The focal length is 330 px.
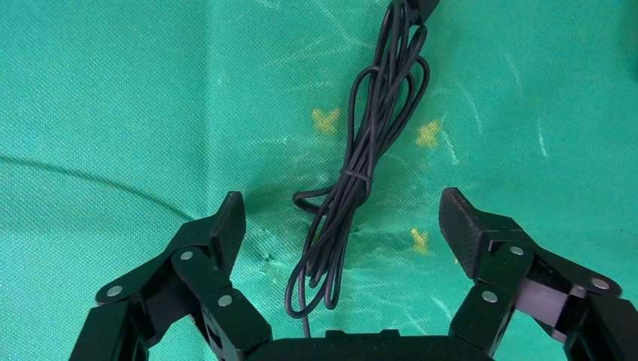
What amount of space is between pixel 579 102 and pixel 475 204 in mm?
86

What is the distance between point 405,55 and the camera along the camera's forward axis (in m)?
0.159

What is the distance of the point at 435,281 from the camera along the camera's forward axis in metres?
0.191

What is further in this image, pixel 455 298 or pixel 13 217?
pixel 455 298

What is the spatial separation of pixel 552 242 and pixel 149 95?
9.48 inches

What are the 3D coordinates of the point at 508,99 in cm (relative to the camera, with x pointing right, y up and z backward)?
(10.4, 4.7, -18.1)

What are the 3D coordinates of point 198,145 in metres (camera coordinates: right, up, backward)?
(-0.058, 0.018, -0.156)

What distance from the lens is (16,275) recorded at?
15.1cm

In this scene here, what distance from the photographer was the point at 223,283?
0.090m

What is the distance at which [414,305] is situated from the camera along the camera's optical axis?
0.192 m

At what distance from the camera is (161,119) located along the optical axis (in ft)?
0.495

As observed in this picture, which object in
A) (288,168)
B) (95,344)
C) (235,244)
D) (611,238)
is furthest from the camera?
(611,238)

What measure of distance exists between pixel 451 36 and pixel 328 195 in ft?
0.343

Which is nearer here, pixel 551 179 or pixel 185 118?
pixel 185 118

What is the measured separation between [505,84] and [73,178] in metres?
0.223

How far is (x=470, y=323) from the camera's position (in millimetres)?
76

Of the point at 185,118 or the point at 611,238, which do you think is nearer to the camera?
the point at 185,118

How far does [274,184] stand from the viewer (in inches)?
6.50

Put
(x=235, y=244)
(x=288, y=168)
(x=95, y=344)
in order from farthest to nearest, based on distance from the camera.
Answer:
(x=288, y=168) > (x=235, y=244) > (x=95, y=344)

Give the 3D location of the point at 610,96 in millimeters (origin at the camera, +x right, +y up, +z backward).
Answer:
(171, 52, -192)

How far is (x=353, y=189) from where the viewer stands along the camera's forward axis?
0.526 ft

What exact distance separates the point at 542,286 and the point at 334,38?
5.25 inches

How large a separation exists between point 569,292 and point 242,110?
0.467 ft
